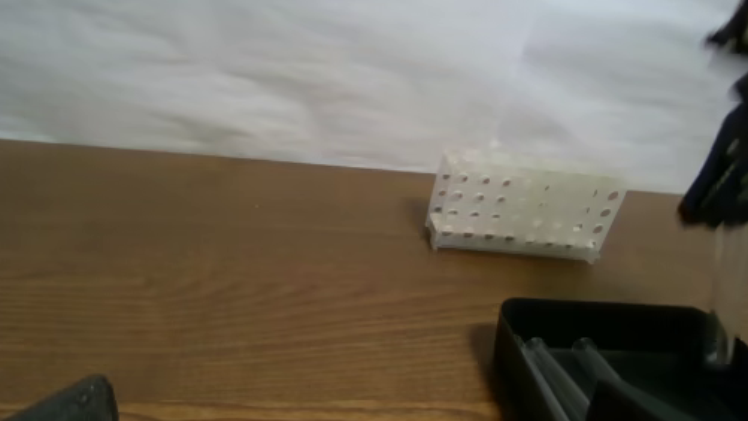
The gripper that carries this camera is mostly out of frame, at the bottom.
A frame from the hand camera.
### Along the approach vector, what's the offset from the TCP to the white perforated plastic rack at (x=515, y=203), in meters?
Still 0.374 m.

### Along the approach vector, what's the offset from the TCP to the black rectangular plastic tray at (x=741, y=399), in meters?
Still 0.189 m.

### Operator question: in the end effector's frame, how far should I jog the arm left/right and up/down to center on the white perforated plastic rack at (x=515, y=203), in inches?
In the gripper frame, pointing the fingers straight at the white perforated plastic rack at (x=515, y=203) calls for a shift of 6.1 in to the right and 4.6 in down.

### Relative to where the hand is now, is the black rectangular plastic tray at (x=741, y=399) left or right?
Easy: right.

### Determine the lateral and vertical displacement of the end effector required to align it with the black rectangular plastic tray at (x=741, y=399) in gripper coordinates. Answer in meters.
It's 0.275 m to the right and 0.186 m down in the gripper's frame.

